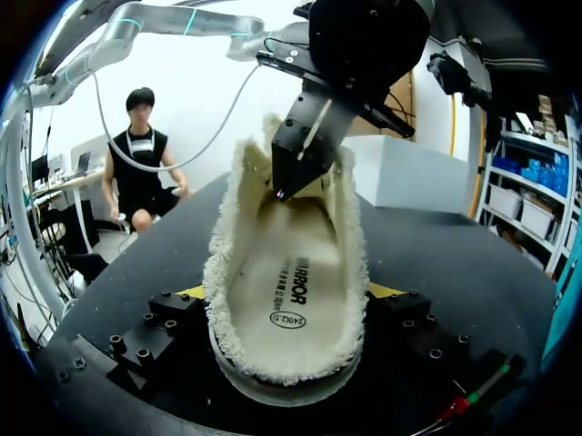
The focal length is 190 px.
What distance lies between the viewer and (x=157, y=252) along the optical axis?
16.4 cm

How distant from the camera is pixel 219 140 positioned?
55.39 inches

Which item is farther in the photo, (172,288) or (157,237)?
(157,237)

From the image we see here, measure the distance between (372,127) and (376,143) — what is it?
1202mm

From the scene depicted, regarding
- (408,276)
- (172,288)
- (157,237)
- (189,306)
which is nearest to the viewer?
(189,306)

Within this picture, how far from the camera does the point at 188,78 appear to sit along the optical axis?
1163mm

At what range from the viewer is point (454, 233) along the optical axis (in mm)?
250

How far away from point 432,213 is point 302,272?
15.05 inches

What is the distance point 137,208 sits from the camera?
0.911 metres

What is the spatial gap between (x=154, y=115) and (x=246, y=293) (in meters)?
1.921

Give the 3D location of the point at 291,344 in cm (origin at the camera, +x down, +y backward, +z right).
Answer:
(5.1, -6.5, 0.0)

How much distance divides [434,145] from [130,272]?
1.851 meters

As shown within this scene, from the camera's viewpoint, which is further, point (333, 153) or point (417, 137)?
point (417, 137)

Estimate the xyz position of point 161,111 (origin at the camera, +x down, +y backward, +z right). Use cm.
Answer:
(-93.0, -123.8, -115.4)

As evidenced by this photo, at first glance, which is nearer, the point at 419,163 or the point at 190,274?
the point at 190,274

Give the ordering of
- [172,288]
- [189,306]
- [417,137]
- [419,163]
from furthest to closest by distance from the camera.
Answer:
[417,137]
[419,163]
[172,288]
[189,306]

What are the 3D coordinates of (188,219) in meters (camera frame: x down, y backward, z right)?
(0.005, -0.250, -0.147)

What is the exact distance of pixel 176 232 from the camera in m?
0.209

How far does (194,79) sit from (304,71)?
5.620ft

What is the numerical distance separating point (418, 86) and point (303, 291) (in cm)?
199.6

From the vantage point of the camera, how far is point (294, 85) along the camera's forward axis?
1291 millimetres

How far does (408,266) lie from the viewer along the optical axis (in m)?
0.169

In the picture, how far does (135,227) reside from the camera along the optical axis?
2.815 ft
